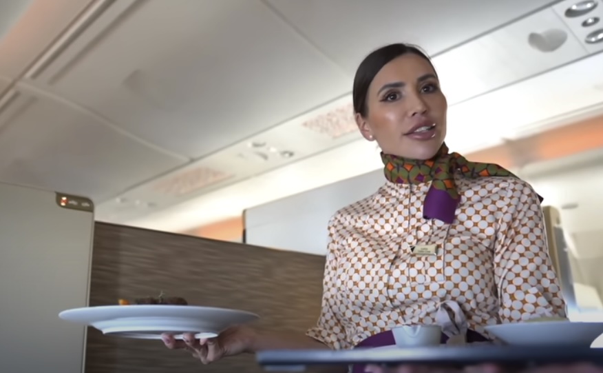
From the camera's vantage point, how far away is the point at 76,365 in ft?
3.10

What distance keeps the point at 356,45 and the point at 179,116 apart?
2.88 ft

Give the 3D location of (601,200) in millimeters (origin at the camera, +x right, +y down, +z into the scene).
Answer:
(1151, 55, 2113)

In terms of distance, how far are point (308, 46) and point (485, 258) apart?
1253mm

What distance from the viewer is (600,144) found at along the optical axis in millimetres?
2154

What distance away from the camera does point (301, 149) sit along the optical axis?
2.79 metres

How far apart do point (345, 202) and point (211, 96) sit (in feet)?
2.88

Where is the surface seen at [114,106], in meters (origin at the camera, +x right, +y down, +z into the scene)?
(-0.77, -0.33, 2.28)

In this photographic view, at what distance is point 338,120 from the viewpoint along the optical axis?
2.46 m

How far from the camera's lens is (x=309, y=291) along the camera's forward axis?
1.48 metres

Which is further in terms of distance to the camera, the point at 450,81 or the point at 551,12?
the point at 450,81

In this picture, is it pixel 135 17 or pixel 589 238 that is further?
pixel 589 238

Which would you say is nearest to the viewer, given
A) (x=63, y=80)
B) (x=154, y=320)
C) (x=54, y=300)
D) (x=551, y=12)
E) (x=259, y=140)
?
(x=154, y=320)

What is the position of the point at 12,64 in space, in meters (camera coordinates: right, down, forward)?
(-1.05, -0.44, 2.01)

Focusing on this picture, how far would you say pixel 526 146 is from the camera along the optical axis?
7.79ft

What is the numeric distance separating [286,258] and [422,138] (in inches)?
23.6

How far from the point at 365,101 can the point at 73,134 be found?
6.08 ft

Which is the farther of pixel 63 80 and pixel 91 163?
pixel 91 163

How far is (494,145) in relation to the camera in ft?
8.16

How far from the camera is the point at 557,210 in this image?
207 centimetres

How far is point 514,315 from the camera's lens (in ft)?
2.58

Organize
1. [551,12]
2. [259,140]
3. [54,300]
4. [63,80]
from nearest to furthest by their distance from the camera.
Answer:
1. [54,300]
2. [551,12]
3. [63,80]
4. [259,140]

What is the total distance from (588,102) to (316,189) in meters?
1.32
